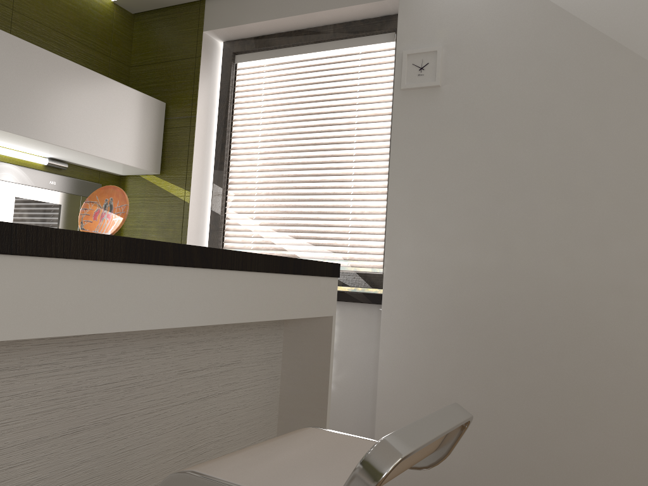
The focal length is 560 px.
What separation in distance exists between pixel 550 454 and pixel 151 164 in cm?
253

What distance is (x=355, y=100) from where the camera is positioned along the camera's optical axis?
13114 millimetres

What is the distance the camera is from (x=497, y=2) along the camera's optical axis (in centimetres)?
244

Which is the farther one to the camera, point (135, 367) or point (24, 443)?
point (135, 367)

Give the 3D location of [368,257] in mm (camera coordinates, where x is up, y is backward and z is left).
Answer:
(-78, -2943, -234)

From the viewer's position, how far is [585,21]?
2.28 m

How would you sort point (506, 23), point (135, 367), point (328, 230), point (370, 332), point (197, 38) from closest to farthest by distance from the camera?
point (135, 367) → point (506, 23) → point (370, 332) → point (328, 230) → point (197, 38)

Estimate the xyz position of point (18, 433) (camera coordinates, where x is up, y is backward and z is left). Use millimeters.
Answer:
(-400, -1176, 640)

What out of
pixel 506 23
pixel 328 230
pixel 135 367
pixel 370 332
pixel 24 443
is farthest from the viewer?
pixel 328 230

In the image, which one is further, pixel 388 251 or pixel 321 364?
pixel 388 251

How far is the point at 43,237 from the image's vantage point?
0.98 meters

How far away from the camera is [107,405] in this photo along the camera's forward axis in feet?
4.56

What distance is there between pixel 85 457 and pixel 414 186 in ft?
5.67

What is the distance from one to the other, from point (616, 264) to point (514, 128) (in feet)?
2.24

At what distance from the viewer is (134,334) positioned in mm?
1463

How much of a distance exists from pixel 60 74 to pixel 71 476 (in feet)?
6.79

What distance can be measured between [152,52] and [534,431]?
2.97m

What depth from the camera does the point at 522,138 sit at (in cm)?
235

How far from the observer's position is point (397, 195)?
2571 mm

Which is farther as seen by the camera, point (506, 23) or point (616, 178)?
point (506, 23)

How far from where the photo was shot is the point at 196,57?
10.9ft

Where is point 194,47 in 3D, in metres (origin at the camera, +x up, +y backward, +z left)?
(1.16, -3.32, 0.77)

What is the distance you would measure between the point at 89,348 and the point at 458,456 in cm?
165
